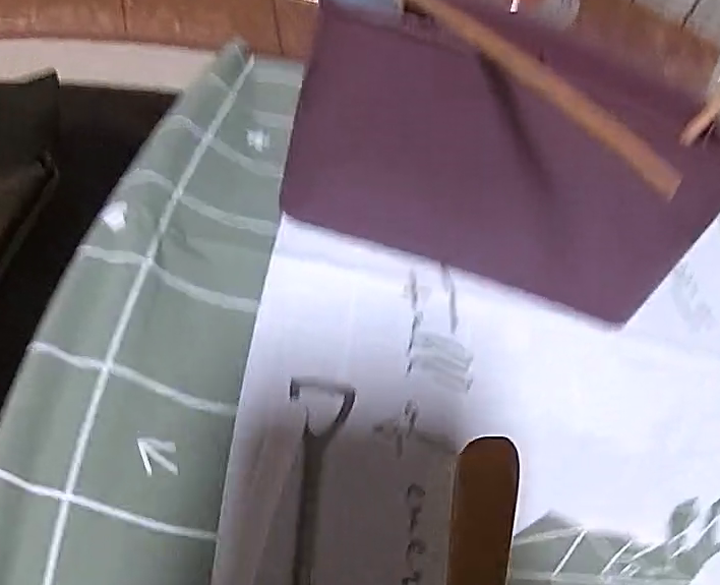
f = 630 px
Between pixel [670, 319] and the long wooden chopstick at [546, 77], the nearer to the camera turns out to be the long wooden chopstick at [546, 77].
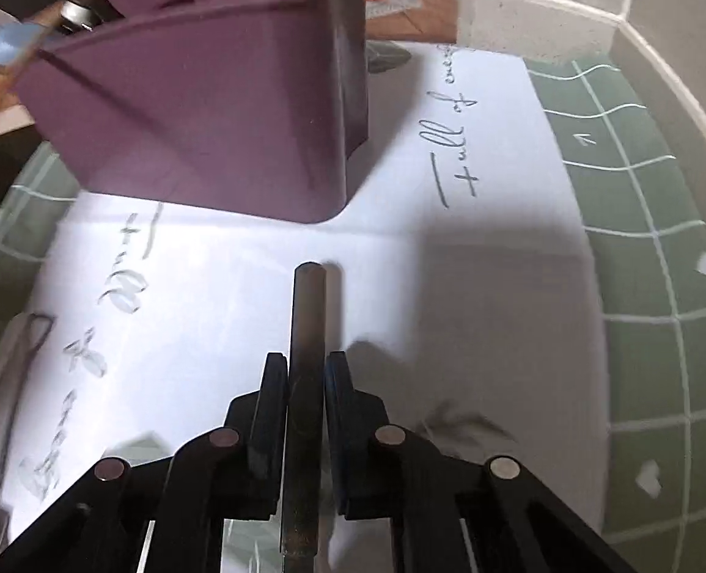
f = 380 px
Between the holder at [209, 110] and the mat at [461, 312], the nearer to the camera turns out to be the holder.
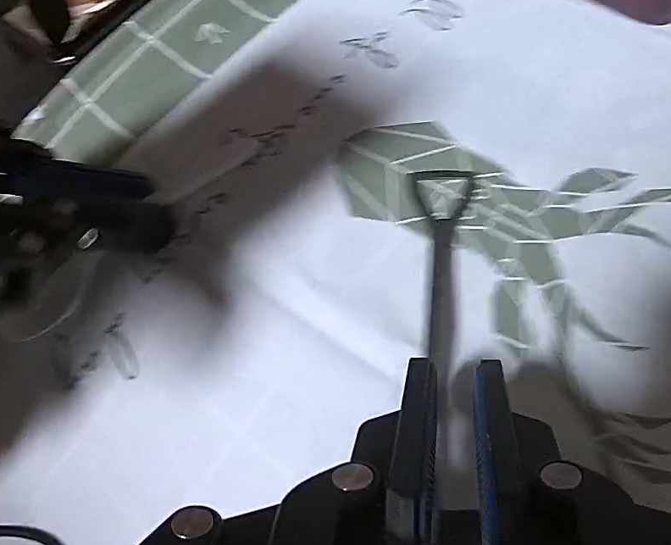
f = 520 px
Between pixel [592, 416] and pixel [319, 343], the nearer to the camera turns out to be pixel [592, 416].
